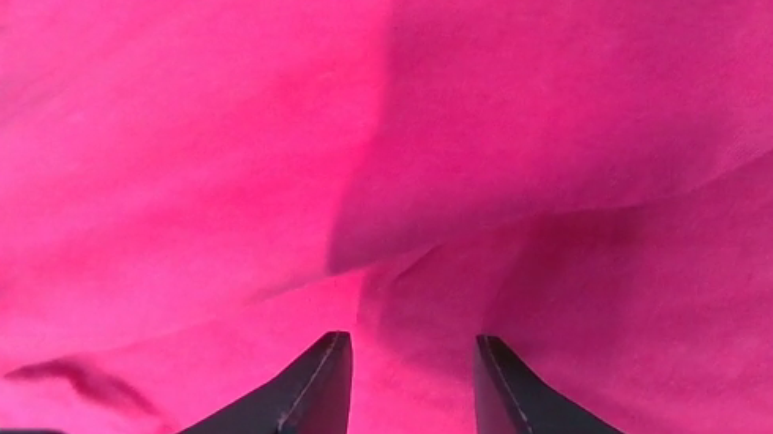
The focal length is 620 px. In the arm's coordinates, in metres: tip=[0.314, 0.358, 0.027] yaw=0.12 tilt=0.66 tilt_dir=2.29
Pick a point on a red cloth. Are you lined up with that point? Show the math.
Red cloth: at (609, 134)
Going straight down, the gripper lands at: (419, 339)
Offset right in the picture ≈ 0.042 m
Offset up in the picture ≈ 0.054 m
Picture right, in the arm's axes = (cos(yaw), sin(yaw)) = (cos(0.12), sin(0.12)) = (0.993, 0.120)
Picture up, in the arm's axes = (-sin(yaw), cos(yaw)) = (-0.120, 0.993)
Move = offset right · picture right + offset up · picture up = 0.042 · (0.993, 0.120) + 0.054 · (-0.120, 0.993) = (0.035, 0.059) m
Goal = tip + move = (0.314, 0.358) + (0.035, 0.059) = (0.349, 0.417) m
Length of the move = √(0.035² + 0.059²) = 0.069 m
Lined up (within 0.02 m)? 0.069 ≥ 0.02, so no
